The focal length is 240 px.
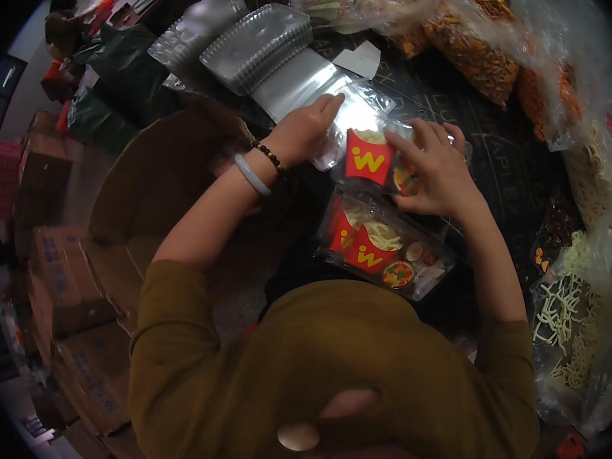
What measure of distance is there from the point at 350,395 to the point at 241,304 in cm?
98.8

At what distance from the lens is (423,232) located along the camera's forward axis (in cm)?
35.7

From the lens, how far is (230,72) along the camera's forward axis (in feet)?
1.069

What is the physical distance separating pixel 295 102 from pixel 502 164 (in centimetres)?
41.6

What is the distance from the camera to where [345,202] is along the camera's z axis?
0.411 meters

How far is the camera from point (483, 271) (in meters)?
0.244

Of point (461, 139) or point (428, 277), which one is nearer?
point (461, 139)

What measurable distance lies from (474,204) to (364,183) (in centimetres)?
18.6

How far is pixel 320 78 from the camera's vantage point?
0.377m

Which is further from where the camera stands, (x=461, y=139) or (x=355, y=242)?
(x=355, y=242)

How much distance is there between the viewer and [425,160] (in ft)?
0.843

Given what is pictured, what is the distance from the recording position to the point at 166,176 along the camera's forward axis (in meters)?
0.686

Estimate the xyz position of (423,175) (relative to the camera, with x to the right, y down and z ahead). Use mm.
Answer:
(149, -70, 267)

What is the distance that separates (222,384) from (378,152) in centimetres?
32.6

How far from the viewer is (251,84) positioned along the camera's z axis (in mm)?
378

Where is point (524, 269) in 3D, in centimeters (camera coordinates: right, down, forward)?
(43.2, 7.8, 30.9)

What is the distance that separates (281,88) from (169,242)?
0.336 metres

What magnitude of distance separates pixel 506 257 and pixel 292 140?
0.331m

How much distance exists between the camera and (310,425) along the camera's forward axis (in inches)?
5.08

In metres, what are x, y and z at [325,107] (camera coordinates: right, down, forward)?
(0.025, -0.165, 0.286)
